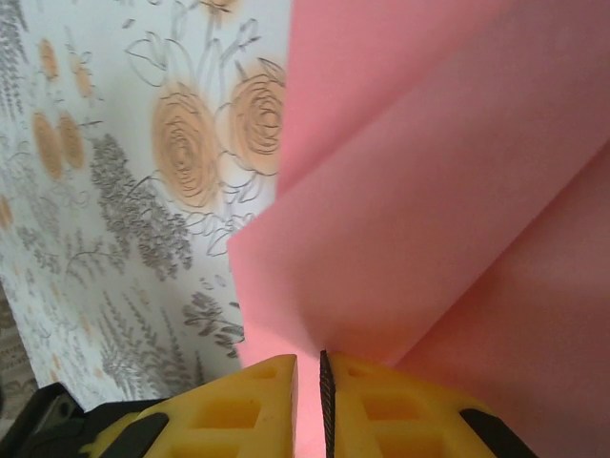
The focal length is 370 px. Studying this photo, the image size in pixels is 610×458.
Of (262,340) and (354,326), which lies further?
(262,340)

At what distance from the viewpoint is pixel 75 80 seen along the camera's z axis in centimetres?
16.8

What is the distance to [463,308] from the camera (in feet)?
0.21

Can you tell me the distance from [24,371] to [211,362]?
62.3cm

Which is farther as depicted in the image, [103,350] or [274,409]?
[103,350]

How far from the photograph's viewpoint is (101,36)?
0.466ft

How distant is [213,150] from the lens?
116 millimetres

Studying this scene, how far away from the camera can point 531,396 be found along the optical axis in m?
0.06

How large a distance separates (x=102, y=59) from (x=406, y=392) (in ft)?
0.53

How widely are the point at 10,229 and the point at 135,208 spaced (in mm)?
289

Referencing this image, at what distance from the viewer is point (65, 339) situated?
1.082 ft

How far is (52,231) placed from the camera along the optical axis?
26.0 cm

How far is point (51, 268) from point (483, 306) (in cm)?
32.6

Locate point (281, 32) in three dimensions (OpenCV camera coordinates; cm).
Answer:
(-0.6, -4.6, 8.7)

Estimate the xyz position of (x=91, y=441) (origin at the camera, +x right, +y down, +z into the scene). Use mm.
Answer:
(-76, 75, 130)

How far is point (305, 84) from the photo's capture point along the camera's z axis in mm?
75

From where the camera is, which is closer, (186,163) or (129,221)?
(186,163)
